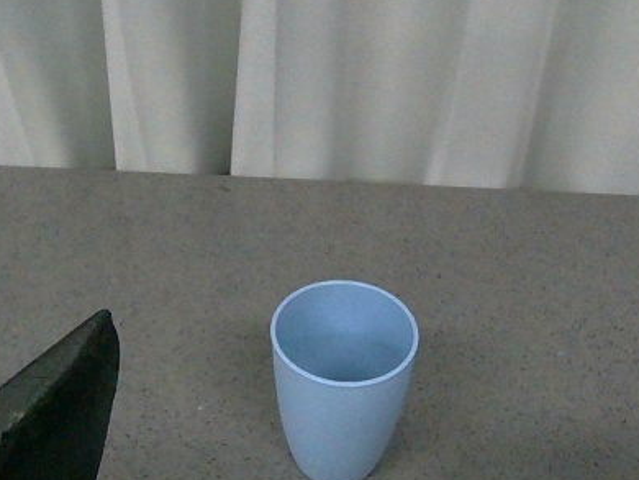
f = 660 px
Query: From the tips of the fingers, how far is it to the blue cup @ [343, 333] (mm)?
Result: 297 millimetres
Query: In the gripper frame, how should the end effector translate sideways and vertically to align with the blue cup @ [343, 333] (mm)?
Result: 4 millimetres right; 198 millimetres down
